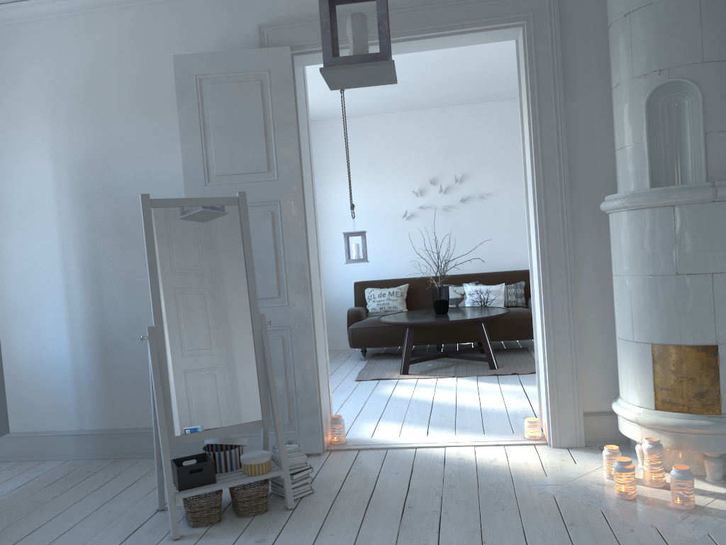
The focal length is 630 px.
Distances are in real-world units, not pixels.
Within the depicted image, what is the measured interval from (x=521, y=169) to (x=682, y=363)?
189 inches

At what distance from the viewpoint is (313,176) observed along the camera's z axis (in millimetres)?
3923

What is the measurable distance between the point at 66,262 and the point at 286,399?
5.40ft

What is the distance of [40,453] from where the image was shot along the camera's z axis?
4.01m

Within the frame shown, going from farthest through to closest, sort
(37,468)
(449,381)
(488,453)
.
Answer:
(449,381)
(37,468)
(488,453)

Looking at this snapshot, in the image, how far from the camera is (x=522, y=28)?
3421 millimetres

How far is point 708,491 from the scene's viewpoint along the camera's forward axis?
2.74m

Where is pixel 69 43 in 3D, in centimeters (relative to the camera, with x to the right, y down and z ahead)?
(-179, -147, 384)

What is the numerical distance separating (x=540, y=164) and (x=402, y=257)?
13.9 ft

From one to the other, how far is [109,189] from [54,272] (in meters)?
0.63

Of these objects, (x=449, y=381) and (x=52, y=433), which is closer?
(x=52, y=433)

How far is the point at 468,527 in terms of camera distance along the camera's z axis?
2.57 meters

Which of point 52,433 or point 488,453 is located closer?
point 488,453

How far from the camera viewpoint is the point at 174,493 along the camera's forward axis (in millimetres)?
2698

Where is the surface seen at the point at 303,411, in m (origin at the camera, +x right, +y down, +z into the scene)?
(-0.34, 0.74, 3.64)

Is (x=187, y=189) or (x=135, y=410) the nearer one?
(x=187, y=189)

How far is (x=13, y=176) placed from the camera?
3946 mm

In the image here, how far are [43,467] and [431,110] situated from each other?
5533 millimetres

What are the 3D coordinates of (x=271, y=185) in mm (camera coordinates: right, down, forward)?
(-522, -560, 3575)

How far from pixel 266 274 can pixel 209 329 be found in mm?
742

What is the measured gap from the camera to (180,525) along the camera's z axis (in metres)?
2.81

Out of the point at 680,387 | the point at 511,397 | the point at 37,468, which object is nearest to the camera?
the point at 680,387

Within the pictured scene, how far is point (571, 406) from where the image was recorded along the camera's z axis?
11.3 ft
